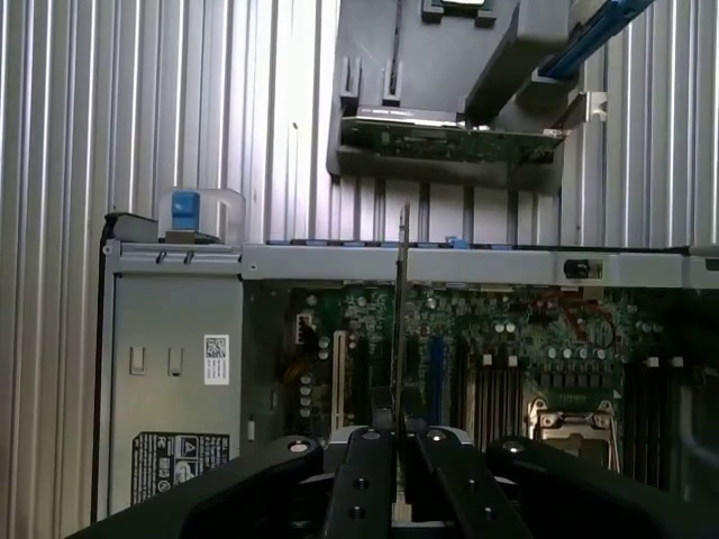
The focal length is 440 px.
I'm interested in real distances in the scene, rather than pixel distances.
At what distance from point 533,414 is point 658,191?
0.229 metres

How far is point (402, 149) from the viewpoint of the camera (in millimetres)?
358

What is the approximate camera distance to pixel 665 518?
0.074 metres

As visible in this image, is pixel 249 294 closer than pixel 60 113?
Yes

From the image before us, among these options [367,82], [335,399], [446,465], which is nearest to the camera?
[446,465]

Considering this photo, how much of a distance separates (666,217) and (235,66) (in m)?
0.409

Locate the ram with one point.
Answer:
(401, 314)

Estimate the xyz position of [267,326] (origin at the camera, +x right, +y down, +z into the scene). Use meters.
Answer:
(-0.059, 0.034, 0.287)

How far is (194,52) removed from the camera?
0.394 meters

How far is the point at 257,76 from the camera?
393mm

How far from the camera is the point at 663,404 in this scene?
1.204ft

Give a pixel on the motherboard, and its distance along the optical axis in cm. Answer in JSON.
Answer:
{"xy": [506, 336], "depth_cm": 37.1}

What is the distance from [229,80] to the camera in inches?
15.47

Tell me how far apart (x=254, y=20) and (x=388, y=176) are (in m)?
0.187

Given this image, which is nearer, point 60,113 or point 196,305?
point 196,305

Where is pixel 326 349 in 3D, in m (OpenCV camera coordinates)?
(-0.027, 0.062, 0.367)

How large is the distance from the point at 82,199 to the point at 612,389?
0.487 m

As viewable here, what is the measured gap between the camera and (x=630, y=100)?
0.395 metres

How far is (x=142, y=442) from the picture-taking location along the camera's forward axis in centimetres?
22.3
